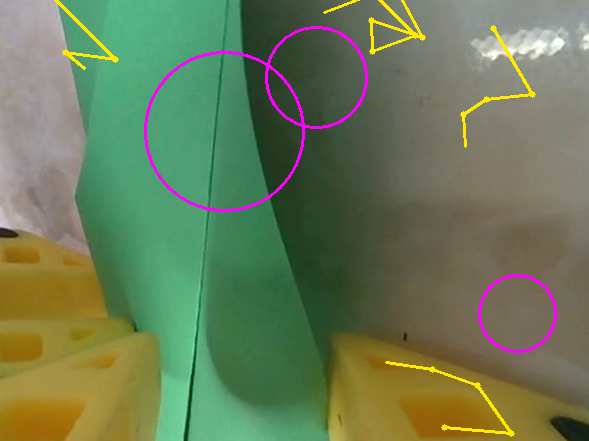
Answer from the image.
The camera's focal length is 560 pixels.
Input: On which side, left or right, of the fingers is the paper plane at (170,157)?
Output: left
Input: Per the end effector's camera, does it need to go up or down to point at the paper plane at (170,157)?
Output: up
